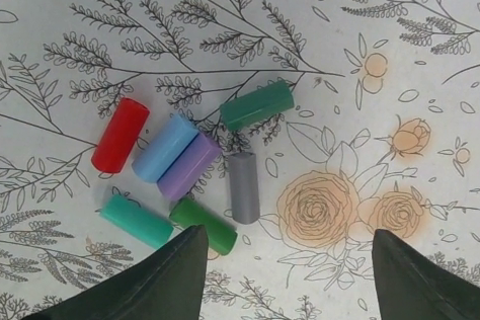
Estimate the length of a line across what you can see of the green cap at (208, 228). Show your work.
True span ≈ 3.1 cm
Edges: (176, 205), (233, 245)
Span in the image = sqrt((233 - 176)^2 + (245 - 205)^2) = 70 px
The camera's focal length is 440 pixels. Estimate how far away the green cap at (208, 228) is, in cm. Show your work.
Depth = focal length * true span / span in the image = 440 * 3.1 / 70 = 19.5 cm
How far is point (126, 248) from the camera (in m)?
0.197
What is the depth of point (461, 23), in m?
0.194
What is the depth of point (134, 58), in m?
0.175
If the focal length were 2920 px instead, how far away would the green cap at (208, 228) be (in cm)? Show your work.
Depth = focal length * true span / span in the image = 2920 * 3.1 / 70 = 129.3 cm
